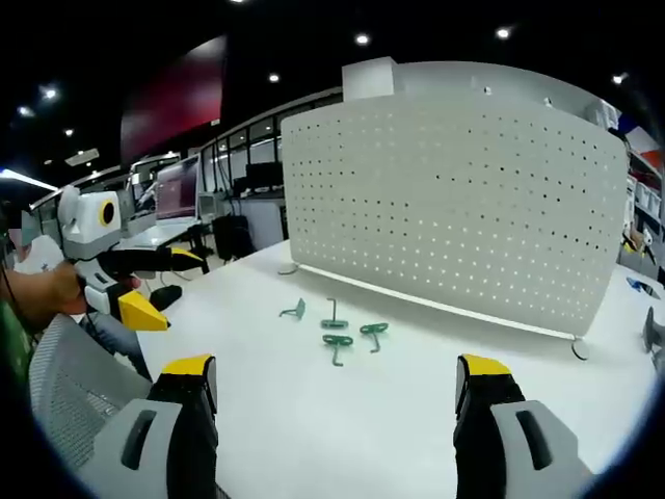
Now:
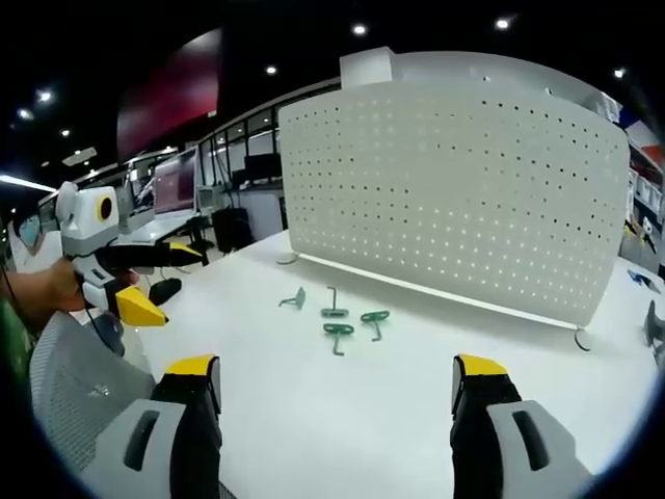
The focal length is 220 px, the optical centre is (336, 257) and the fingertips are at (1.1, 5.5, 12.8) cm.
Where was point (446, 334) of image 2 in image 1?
[444, 345]
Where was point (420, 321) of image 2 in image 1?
[418, 333]
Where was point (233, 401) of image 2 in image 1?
[232, 407]
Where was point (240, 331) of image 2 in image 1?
[240, 339]
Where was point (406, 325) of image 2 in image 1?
[405, 337]
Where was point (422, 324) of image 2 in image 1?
[420, 336]
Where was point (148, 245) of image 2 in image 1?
[150, 250]
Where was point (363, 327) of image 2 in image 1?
[362, 338]
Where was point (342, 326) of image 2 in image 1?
[341, 338]
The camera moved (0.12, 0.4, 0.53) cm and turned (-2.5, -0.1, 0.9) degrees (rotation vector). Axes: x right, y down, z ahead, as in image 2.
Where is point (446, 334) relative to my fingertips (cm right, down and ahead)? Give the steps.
In image 1: (444, 345)
Lens distortion: too large to triangulate
Depth ≈ 28.0 cm
Right of the camera ≈ 16.2 cm
Down from the camera ≈ 11.3 cm
From the fingertips = (right, down, depth) − fingertips = (16.2, 11.3, 28.0) − (1.1, 5.5, 12.8) = (15.1, 5.8, 15.2) cm
If I closed now, would that point be between the fingertips? no
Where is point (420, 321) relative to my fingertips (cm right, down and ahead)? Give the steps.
In image 1: (418, 333)
Lens distortion: small
With the camera's turn undone = (418, 333) rotated by (2.5, 0.1, -0.9) degrees = (418, 321)
Shift in x = 418 − 420 = -2 px, too small to triangulate
Depth ≈ 31.3 cm
Right of the camera ≈ 13.1 cm
Down from the camera ≈ 10.0 cm
From the fingertips = (right, down, depth) − fingertips = (13.1, 10.0, 31.3) − (1.1, 5.5, 12.8) = (12.0, 4.5, 18.5) cm
If I closed now, would that point be between the fingertips? no
